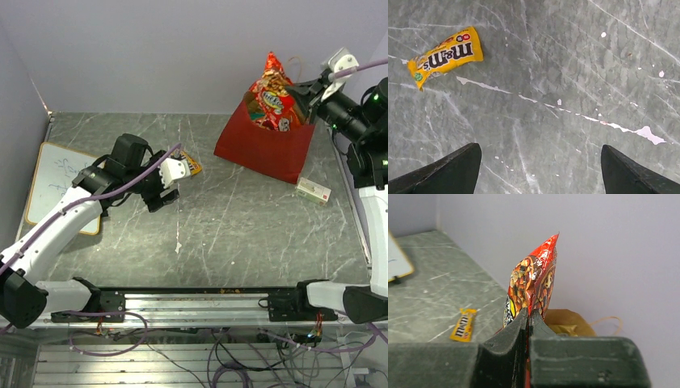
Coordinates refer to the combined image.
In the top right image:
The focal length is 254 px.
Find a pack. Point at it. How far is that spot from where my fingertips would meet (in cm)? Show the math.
Where the fingertips would meet: at (552, 152), depth ≈ 14.9 cm
Pack: at (445, 58), depth ≈ 38.0 cm
Ahead = object depth - fingertip depth = 38.0 - 14.9 = 23.1 cm
Right of the fingertips ≈ -15.9 cm
Down from the fingertips ≈ -11.3 cm
Distance = √(ahead² + right² + down²) = √(23.1² + (-15.9)² + (-11.3)²) = 30.2 cm
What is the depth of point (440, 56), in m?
0.384
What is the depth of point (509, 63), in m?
0.386
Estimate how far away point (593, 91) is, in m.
0.354
